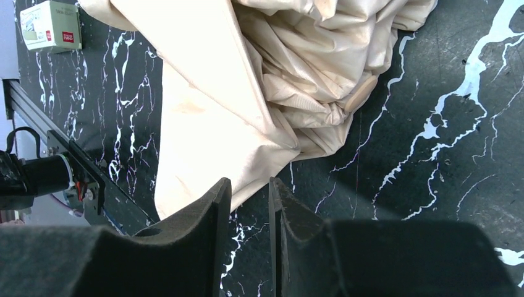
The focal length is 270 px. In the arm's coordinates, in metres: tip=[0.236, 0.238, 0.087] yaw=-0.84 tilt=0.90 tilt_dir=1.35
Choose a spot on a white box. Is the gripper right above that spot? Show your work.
White box: at (49, 24)
Where the gripper would land: (278, 171)
Error right in the image ≈ -0.349 m
Error up in the image ≈ 0.145 m
Image right, in the arm's axes = (cos(yaw), sin(yaw)) = (cos(-0.84), sin(-0.84)) = (0.667, -0.745)
Image up, in the arm's axes = (-sin(yaw), cos(yaw)) = (0.745, 0.667)
Move = error right · image right + error up · image up = -0.349 · (0.667, -0.745) + 0.145 · (0.745, 0.667) = (-0.125, 0.357) m
Target = tip + move = (0.236, 0.238) + (-0.125, 0.357) = (0.111, 0.595) m
Length of the move = √((-0.125)² + 0.357²) = 0.378 m
Lined up (within 0.02 m)? 0.378 ≥ 0.02, so no
